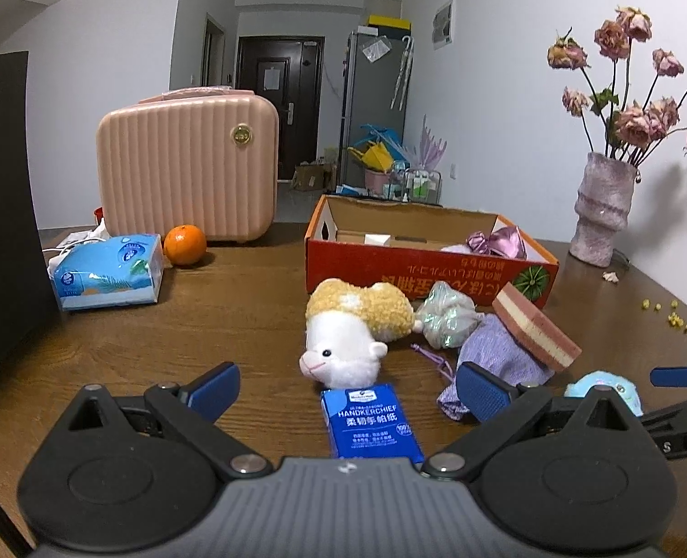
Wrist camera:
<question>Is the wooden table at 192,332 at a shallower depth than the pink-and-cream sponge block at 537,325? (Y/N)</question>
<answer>N</answer>
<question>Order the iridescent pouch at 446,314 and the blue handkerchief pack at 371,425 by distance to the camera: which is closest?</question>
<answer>the blue handkerchief pack</answer>
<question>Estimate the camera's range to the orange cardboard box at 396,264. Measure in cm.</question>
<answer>38.4 cm</answer>
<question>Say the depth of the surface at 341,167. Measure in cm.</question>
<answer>306.4 cm</answer>
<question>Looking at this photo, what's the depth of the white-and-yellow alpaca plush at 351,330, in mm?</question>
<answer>269 mm</answer>
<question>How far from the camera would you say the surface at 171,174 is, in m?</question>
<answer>0.454 m</answer>
